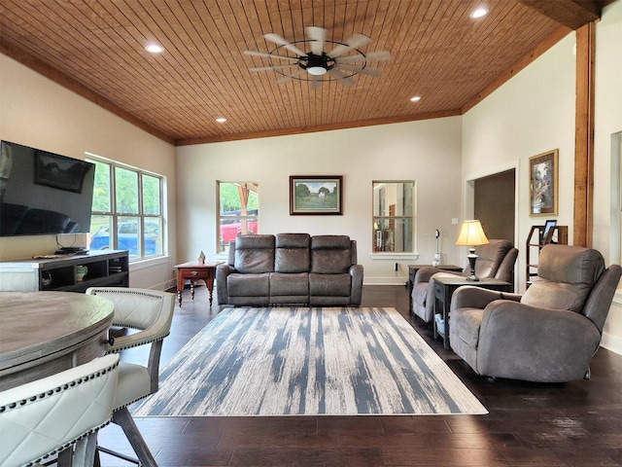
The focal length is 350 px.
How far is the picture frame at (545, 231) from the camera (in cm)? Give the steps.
Edge pixels: (556, 220), (540, 242)
Real span ≈ 31.6 cm
Apparent span = √((556 - 540)² + (242 - 220)²) = 27 px
Depth = focal length · real span / apparent span = 350 · 31.6 / 27 = 409.6 cm
